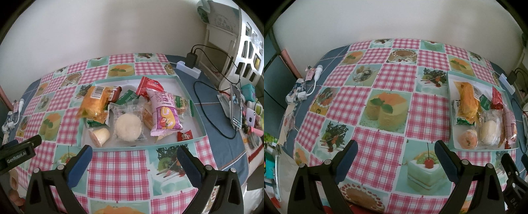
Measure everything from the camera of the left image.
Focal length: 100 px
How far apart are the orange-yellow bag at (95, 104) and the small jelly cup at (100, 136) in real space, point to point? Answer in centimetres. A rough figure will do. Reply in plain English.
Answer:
The orange-yellow bag at (95, 104) and the small jelly cup at (100, 136) are 7 cm apart.
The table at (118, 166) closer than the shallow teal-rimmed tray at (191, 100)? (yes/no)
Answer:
yes
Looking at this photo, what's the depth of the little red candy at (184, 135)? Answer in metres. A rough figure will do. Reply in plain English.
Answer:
From where the picture was taken, the little red candy at (184, 135) is about 0.21 m away.
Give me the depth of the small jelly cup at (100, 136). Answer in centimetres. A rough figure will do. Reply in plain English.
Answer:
Measured from the camera, the small jelly cup at (100, 136) is 20 cm away.
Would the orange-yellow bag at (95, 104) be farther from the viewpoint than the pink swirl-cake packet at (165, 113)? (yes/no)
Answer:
yes
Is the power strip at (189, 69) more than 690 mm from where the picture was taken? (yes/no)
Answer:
no
